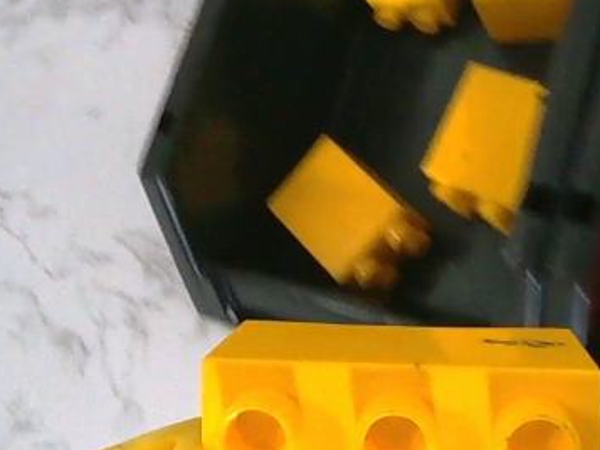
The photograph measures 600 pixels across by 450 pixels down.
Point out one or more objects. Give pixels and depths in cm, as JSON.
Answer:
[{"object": "yellow brick", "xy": [402, 429], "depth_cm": 7.8}]

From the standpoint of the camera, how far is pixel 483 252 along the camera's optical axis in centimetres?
22.0

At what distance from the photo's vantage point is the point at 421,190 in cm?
23.7

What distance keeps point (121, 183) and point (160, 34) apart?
7.4 cm

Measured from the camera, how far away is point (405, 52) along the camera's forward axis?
0.252 m

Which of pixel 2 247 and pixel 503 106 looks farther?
pixel 2 247

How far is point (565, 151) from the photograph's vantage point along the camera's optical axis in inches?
5.48

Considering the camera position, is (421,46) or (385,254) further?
(421,46)

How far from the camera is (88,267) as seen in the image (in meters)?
0.314

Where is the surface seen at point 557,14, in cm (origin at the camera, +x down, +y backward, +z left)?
(-6.9, -20.6, -8.4)

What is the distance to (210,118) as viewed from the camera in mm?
206

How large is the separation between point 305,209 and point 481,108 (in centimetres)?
6.7

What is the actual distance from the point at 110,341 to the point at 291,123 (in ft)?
0.436

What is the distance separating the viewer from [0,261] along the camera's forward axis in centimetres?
34.4

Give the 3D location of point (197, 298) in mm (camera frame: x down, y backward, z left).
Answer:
(24, -227, 33)

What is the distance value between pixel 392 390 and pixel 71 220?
0.276 metres

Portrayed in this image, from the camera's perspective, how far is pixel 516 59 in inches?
9.03

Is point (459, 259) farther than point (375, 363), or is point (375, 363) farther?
point (459, 259)
